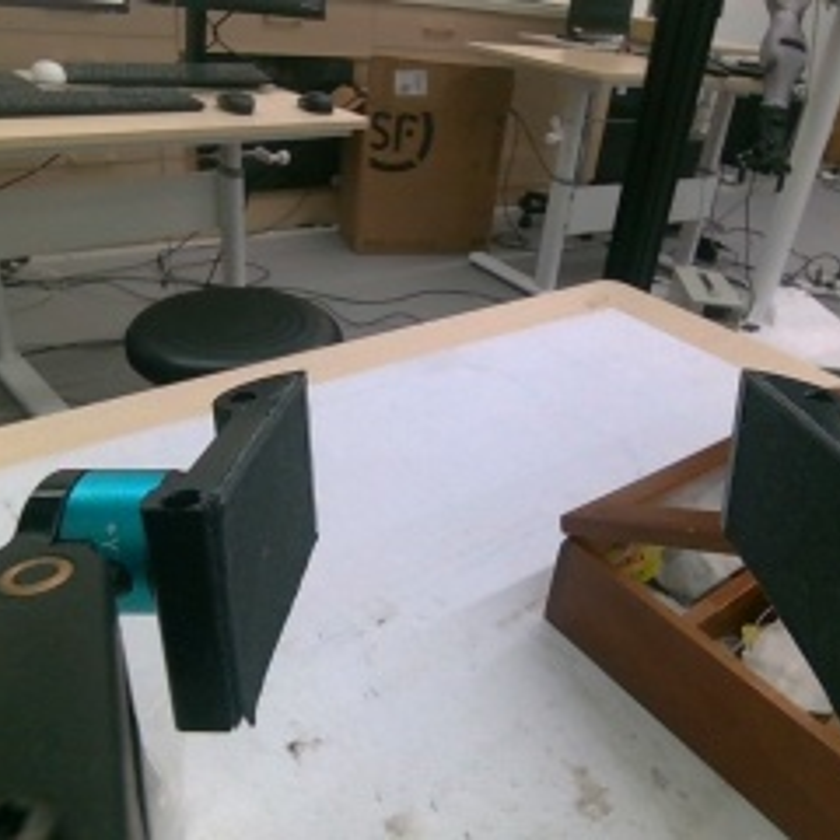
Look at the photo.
> Find the true width of the box near (x=421, y=166). Give it in meters.
0.53
